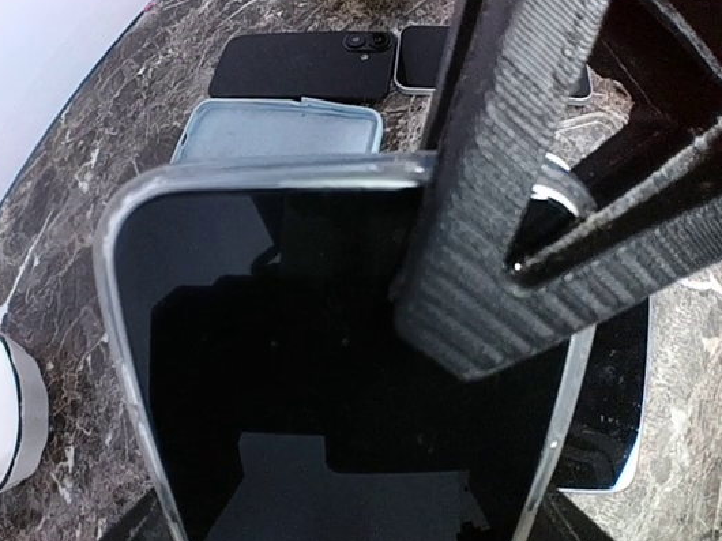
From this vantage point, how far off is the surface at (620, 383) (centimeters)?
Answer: Estimated at 23.9 centimeters.
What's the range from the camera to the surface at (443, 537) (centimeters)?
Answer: It's 8.0 centimeters away.
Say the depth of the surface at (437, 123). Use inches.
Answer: About 2.6 inches from the camera.
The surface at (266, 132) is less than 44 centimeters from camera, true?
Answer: yes
